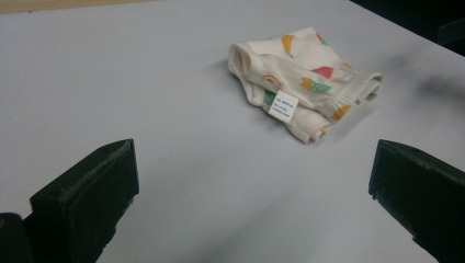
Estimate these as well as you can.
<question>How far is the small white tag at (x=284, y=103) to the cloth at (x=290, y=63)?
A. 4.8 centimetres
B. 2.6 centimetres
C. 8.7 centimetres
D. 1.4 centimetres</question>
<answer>A</answer>
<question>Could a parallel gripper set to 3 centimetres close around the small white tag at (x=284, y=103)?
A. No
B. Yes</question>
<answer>B</answer>
